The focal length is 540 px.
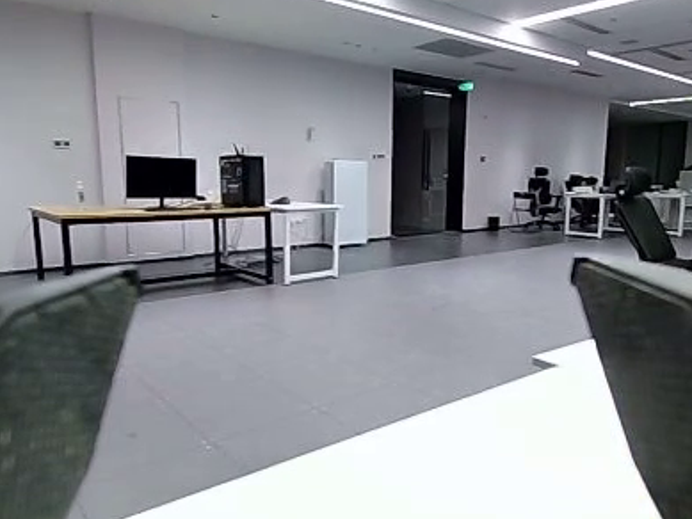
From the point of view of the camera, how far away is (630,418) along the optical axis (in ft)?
0.270

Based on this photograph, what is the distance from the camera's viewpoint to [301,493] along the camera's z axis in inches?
20.92

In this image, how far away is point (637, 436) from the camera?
3.16 inches

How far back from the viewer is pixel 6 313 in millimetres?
63

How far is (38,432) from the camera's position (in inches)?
2.54

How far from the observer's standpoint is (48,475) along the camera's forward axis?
67 mm

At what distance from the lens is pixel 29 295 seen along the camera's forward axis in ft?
0.223
